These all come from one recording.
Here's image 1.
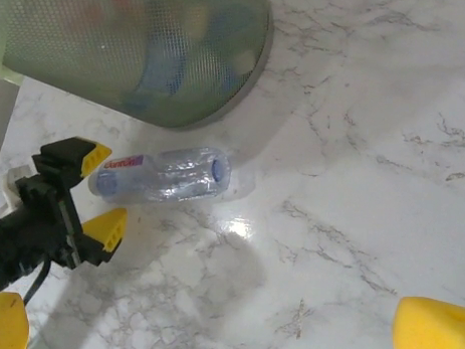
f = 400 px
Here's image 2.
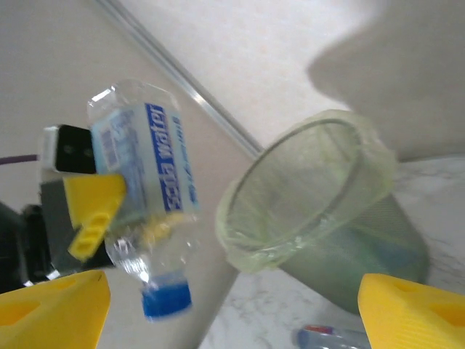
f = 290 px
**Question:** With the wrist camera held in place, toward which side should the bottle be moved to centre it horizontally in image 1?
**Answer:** right

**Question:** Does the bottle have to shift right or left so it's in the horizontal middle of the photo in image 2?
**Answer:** left

